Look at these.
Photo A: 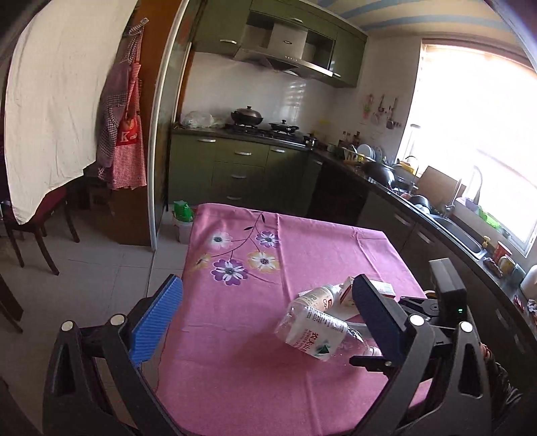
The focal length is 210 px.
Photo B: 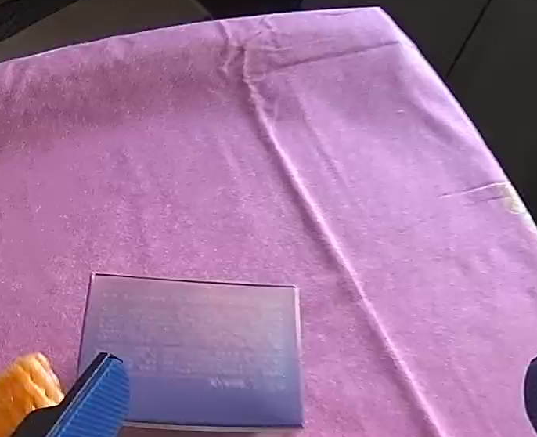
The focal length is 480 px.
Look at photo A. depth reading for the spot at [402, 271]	52 centimetres
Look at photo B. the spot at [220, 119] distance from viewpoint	32 centimetres
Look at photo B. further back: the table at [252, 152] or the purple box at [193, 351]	the table
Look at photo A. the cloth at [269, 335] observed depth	29 centimetres
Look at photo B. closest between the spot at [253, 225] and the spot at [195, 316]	the spot at [195, 316]
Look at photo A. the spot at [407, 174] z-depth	139 centimetres
